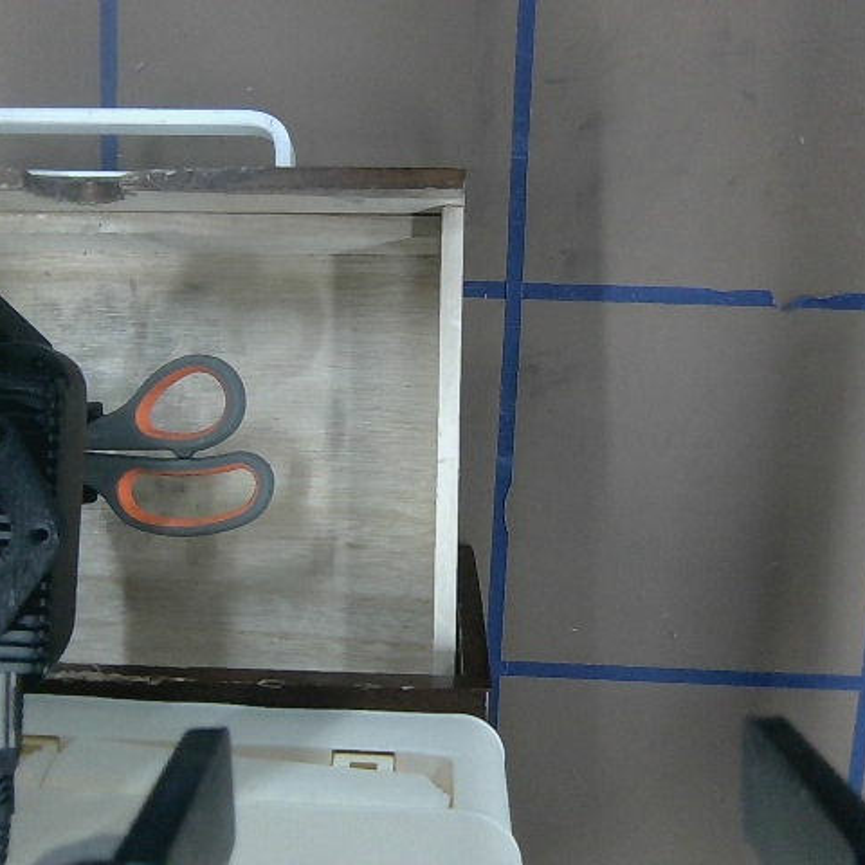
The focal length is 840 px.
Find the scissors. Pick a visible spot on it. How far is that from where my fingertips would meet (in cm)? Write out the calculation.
Where the fingertips would meet: pixel (480, 737), depth ≈ 16.0 cm
Scissors: pixel (132, 427), depth ≈ 37.4 cm
Ahead = object depth − fingertip depth = 37.4 − 16.0 = 21.4 cm
Right of the fingertips ≈ -13.9 cm
Down from the fingertips ≈ -6.1 cm
Straight-line distance = √(ahead² + right² + down²) = √(21.4² + (-13.9)² + (-6.1)²) = 26.2 cm
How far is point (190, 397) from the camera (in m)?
0.399
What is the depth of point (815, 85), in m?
0.471
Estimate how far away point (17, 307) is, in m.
0.401
